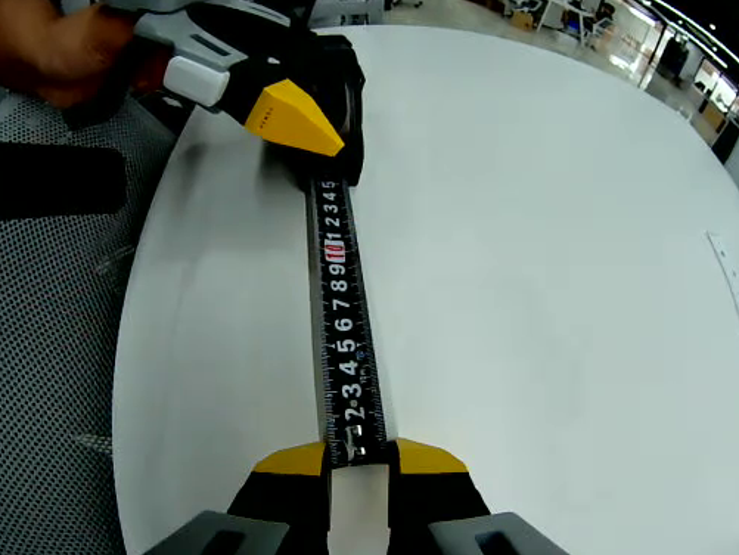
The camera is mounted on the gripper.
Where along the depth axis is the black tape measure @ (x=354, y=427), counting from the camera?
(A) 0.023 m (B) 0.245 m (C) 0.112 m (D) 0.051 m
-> (C) 0.112 m
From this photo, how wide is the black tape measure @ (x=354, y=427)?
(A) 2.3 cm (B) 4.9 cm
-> (A) 2.3 cm
